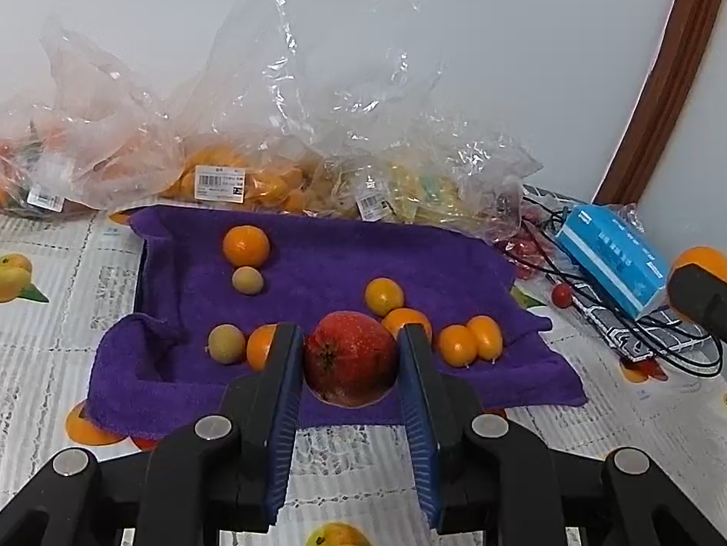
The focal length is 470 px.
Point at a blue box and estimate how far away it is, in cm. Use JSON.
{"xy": [597, 240], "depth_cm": 51.9}
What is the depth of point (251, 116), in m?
0.342
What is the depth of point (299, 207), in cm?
50.8
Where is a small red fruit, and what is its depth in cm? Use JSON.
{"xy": [350, 361], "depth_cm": 10.7}
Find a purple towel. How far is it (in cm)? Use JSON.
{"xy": [154, 382], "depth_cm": 25.3}
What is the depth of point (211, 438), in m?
0.072
